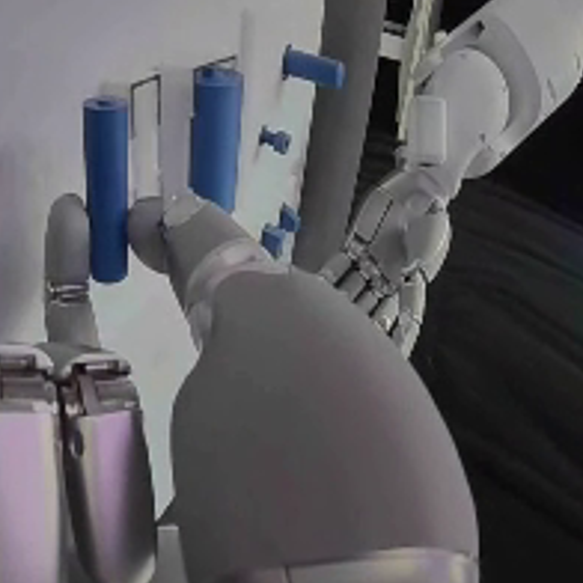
what is distance of pixel (105,75) to the camera
In centimetres, please. No need to be exact. Leave out the unit.
14

ok so pixel (510,364) and pixel (301,176), which one is further away from the camera in this shot
pixel (510,364)

how far between pixel (510,364) and pixel (301,176)
In centimetres, please. No need to be exact. Leave out the unit.
129

Given 30 centimeters, is pixel (221,105) nearer the camera than that?
yep

what depth is pixel (215,1) at
In centimetres, please. No need to be exact. Leave out the unit.
19

Which one is deeper in the image, pixel (75,105) or pixel (498,206)?
pixel (498,206)

Checking: how far is pixel (105,75) from pixel (221,105), in centimetres? No need to be exact. Leave out the unit.
5

